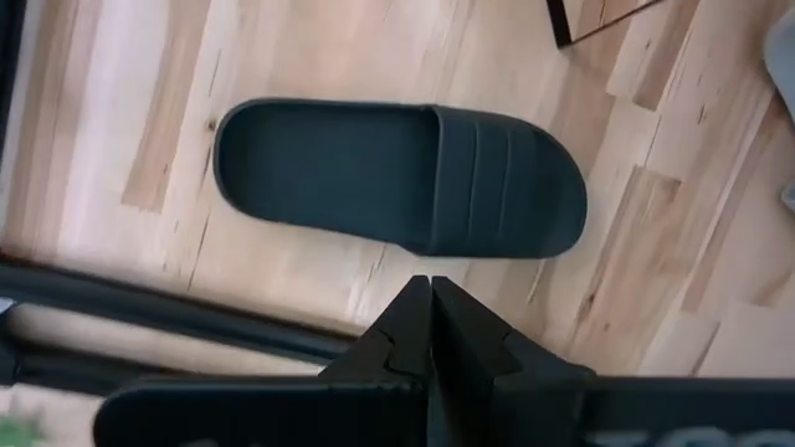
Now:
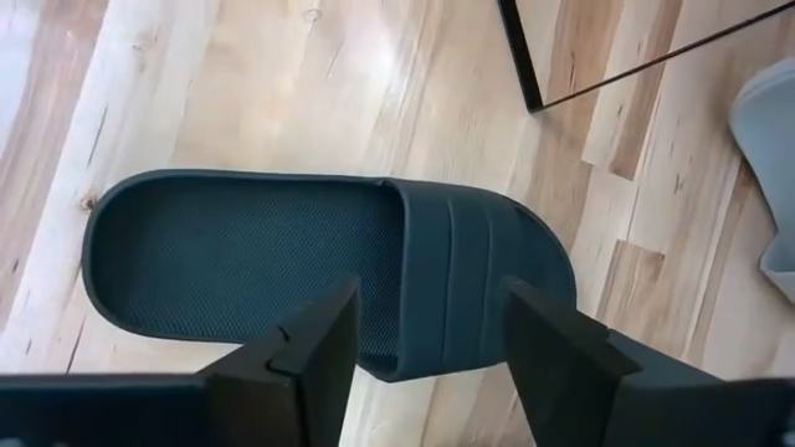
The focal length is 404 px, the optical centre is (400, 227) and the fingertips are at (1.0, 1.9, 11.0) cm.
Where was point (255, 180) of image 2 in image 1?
[330, 106]
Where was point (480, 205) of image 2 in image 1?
[502, 126]
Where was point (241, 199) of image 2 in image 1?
[320, 121]
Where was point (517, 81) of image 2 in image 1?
[548, 18]
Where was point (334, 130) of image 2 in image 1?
[389, 65]
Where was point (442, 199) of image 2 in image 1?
[472, 120]
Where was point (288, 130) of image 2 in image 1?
[353, 66]
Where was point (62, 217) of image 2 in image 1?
[194, 134]
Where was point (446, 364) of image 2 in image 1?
[468, 248]
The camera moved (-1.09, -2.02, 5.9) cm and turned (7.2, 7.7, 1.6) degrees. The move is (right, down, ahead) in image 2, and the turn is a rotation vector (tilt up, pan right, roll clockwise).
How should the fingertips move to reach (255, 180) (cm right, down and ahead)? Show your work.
In image 1: (330, 106)
Lens distortion: small
Corrected for the turn = (330, 106) rotated by (-7.2, -7.7, -1.6) degrees = (273, 159)
Parallax in y = 159 - 180 = -21 px
Pixels from centre = 159 - 227 = -68 px
Depth = (focal length × move down - pixels from centre × move ahead) / parallax = (404 × (-2.02) - (-68) × 5.9) / (-21) = (-816.08 - (-401.2)) / (-21) = -414.88 / (-21) = 19.8 cm
Right of the camera = (x - centre x) × depth / focal length = (255 - 400) × 19.8 / 404 = -7.1 cm
Down from the camera = (y - centre y) × depth / focal length = (180 - 227) × 19.8 / 404 = -2.3 cm
Offset = (right, down, depth) - fingertips = (-7.1, -2.3, 19.8) - (1.0, 1.9, 11.0) = (-8.1, -4.2, 8.8) cm
Would closing now pinch that exact spot? no
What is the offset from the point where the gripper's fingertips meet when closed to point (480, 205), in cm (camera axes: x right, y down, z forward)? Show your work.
In image 1: (502, 126)
Lens distortion: small
Corrected for the turn = (502, 126) rotated by (-7.2, -7.7, -1.6) degrees = (442, 178)
Parallax in x = 442 - 480 = -38 px
Pixels from centre = 442 - 400 = 42 px
Depth = (focal length × move right - pixels from centre × move ahead) / parallax = (404 × (-1.09) - 42 × 5.9) / (-38) = (-440.36 - 247.8) / (-38) = -688.16 / (-38) = 18.1 cm
Right of the camera = (x - centre x) × depth / focal length = (480 - 400) × 18.1 / 404 = 3.6 cm
Down from the camera = (y - centre y) × depth / focal length = (205 - 227) × 18.1 / 404 = -1.0 cm
Offset = (right, down, depth) - fingertips = (3.6, -1.0, 18.1) - (1.0, 1.9, 11.0) = (2.6, -2.9, 7.1) cm
Would closing now pinch that exact spot? no
